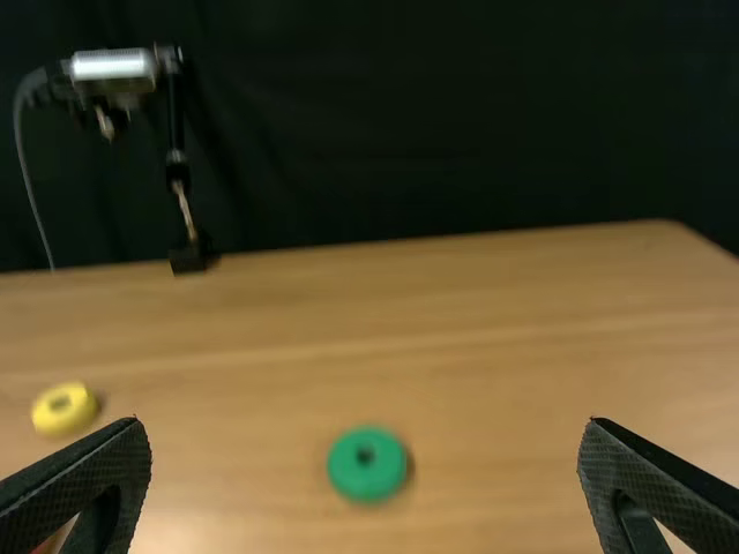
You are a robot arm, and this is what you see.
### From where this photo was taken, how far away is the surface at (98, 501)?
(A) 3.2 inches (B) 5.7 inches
(A) 3.2 inches

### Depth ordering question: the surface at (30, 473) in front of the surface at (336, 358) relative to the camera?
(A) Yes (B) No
(A) Yes

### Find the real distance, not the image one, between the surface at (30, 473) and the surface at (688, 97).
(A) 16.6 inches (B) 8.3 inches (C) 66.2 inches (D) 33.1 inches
(D) 33.1 inches

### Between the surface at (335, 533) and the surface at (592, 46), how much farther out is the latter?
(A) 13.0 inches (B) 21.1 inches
(A) 13.0 inches

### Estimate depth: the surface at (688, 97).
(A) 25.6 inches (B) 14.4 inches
(A) 25.6 inches

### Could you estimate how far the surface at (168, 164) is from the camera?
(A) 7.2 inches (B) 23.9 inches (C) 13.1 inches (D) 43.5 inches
(B) 23.9 inches

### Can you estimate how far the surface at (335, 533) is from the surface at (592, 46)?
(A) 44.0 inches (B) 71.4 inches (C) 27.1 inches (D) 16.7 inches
(C) 27.1 inches

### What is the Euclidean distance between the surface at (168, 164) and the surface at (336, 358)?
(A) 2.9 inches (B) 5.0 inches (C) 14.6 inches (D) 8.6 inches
(C) 14.6 inches

